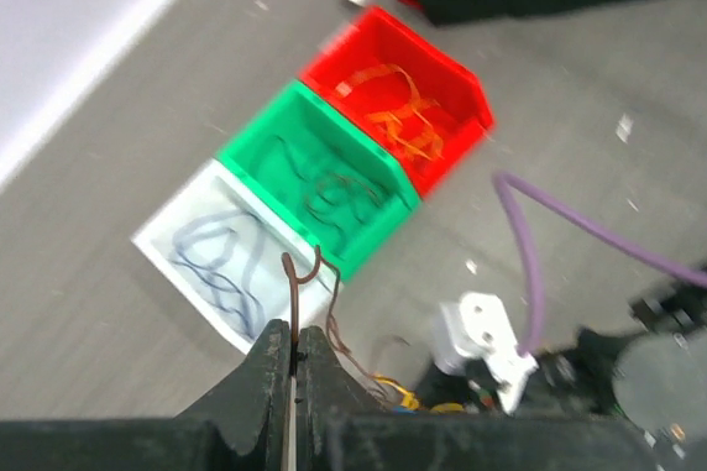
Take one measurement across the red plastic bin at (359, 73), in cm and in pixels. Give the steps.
Actual size ≈ 18.4 cm
Edges: (341, 32), (465, 152)
Size in pixels = √((465 − 341)² + (152 − 32)²) = 173 px
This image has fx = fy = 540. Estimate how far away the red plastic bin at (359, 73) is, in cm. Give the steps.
Distance = focal length × actual size ÷ size in pixels = 540 × 18.4 ÷ 173 = 57.4 cm
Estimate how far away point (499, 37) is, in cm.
63.4
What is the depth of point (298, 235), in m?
0.526
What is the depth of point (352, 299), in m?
0.584
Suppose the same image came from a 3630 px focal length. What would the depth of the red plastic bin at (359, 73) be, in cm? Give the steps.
Distance = focal length × actual size ÷ size in pixels = 3630 × 18.4 ÷ 173 = 386.1 cm
